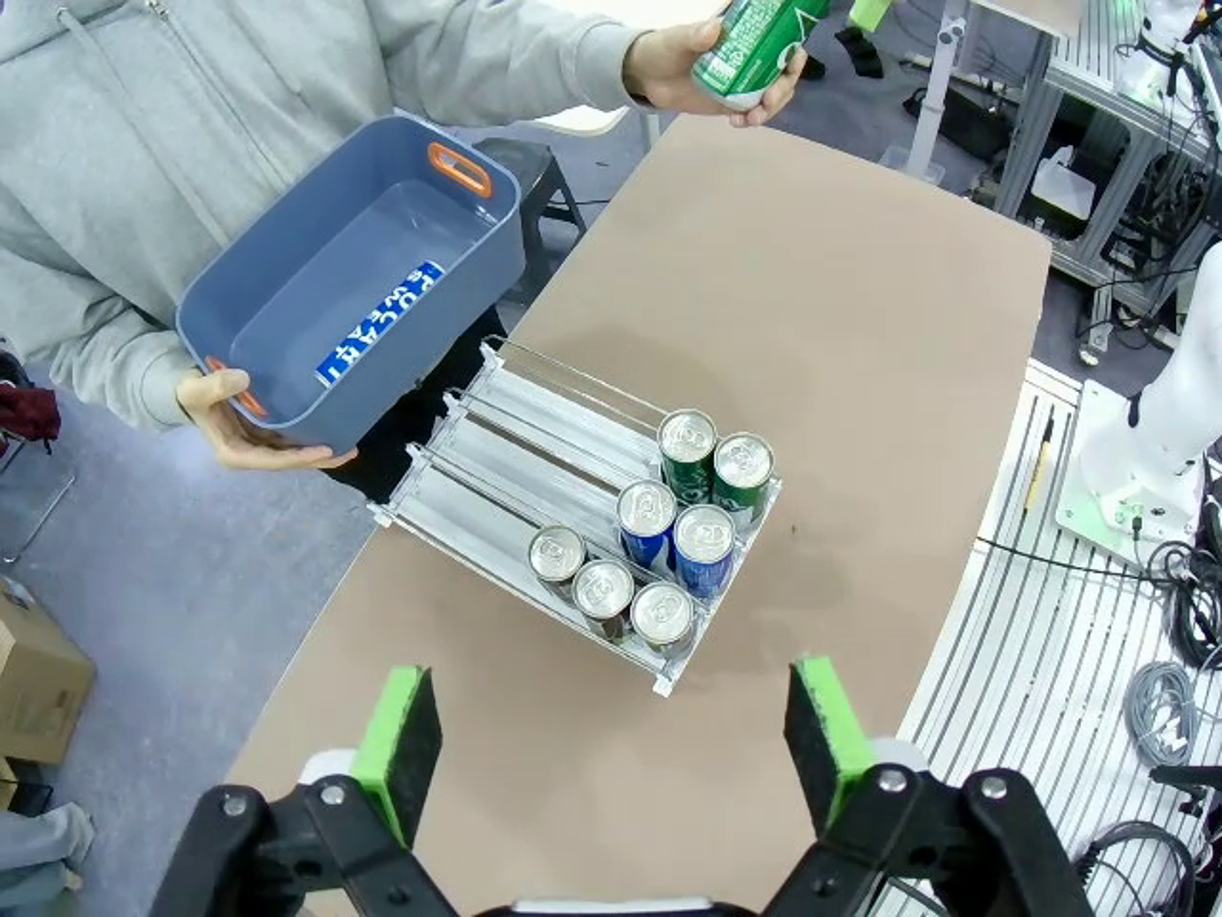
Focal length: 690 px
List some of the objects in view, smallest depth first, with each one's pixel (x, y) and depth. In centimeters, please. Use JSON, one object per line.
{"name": "silver-topped dark can", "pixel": [661, 614], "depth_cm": 55.4}
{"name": "blue soda can", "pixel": [703, 533], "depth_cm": 56.0}
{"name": "silver-topped dark can", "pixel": [604, 591], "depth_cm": 56.6}
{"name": "blue soda can", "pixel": [648, 509], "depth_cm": 57.4}
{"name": "silver-topped dark can", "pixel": [556, 554], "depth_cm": 58.5}
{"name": "metal can rack", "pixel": [533, 442], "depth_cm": 76.6}
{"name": "black stool", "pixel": [547, 193], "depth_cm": 171.1}

